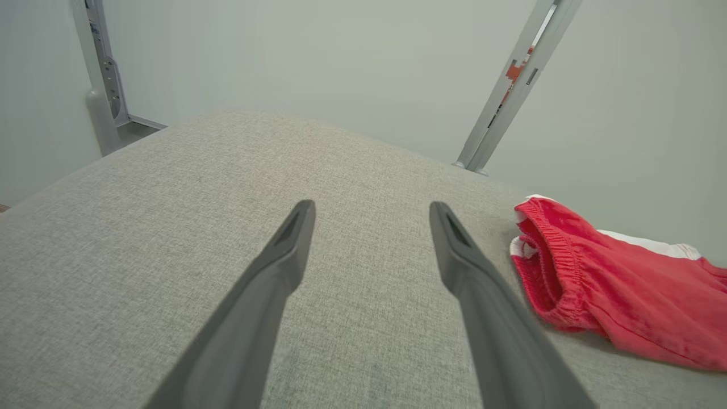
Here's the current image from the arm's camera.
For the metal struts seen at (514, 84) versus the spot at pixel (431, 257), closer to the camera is the spot at pixel (431, 257).
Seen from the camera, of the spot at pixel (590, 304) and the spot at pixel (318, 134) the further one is the spot at pixel (318, 134).
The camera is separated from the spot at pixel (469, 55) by 23.3 in.
